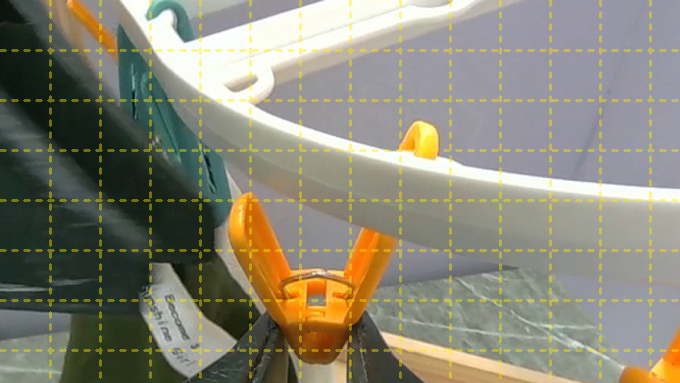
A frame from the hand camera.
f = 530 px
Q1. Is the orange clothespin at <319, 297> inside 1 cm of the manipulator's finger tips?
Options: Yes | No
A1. No

